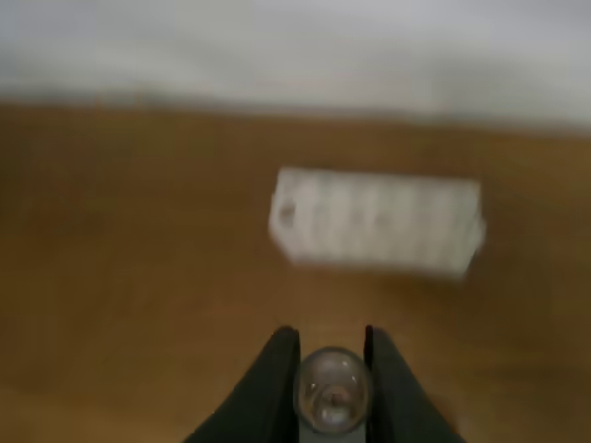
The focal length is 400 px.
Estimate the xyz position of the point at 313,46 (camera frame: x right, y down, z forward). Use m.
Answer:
(0.019, -0.181, 0.416)

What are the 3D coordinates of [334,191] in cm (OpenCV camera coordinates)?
(3.5, -2.7, 35.4)

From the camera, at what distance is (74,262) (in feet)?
1.628

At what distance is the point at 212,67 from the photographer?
48.9 cm

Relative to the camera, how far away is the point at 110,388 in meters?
0.424

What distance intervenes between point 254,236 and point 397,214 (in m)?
0.180

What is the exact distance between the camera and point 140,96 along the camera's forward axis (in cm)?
58.3

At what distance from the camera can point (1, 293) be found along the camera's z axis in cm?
50.2

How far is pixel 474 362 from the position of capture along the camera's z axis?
350 mm

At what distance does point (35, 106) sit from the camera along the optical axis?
0.625m

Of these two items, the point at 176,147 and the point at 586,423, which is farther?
the point at 176,147

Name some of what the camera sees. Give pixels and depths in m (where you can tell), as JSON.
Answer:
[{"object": "white rack", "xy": [377, 220], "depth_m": 0.336}, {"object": "clear test tube", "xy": [333, 393]}]

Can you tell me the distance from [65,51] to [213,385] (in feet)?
1.472

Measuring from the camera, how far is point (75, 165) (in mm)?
558

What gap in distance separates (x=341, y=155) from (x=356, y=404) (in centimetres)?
41.2

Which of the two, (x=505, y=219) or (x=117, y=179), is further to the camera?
(x=117, y=179)

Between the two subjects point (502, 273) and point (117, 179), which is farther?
point (117, 179)

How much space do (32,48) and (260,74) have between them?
0.305 metres
